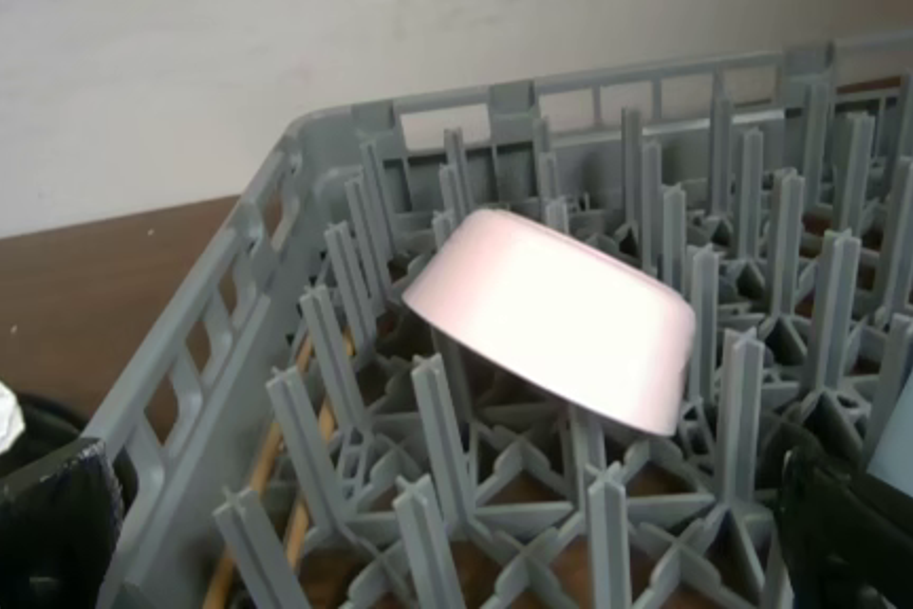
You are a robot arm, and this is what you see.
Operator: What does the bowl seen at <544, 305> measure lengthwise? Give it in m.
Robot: My estimate is 0.102 meters.
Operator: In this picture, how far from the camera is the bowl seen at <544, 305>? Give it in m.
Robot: Maybe 0.240 meters.
